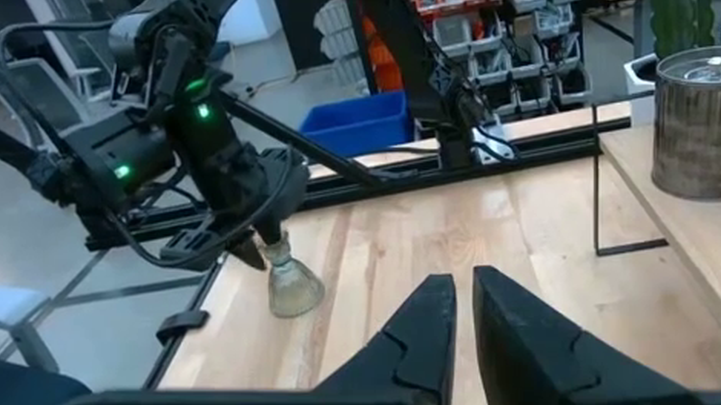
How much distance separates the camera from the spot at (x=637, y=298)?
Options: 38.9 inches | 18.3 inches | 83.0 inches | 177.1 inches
18.3 inches
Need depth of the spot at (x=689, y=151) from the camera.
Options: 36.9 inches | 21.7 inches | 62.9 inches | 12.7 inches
12.7 inches
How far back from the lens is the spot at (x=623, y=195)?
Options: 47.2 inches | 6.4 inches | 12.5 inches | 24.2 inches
24.2 inches
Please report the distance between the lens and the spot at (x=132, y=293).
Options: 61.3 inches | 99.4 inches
99.4 inches
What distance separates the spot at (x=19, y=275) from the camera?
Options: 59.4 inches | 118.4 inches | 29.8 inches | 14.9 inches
118.4 inches
